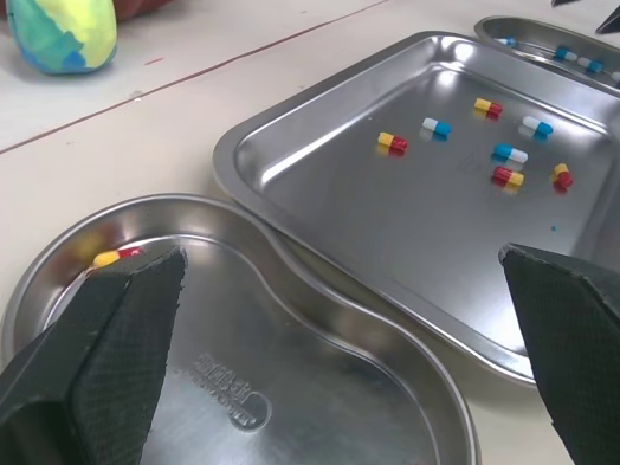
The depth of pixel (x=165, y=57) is 0.344 metres.
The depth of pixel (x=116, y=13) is 0.351 metres.
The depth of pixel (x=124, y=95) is 0.299 metres.
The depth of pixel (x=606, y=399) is 0.068 metres.
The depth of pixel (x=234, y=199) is 0.217 metres.
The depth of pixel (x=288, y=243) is 0.205 metres.
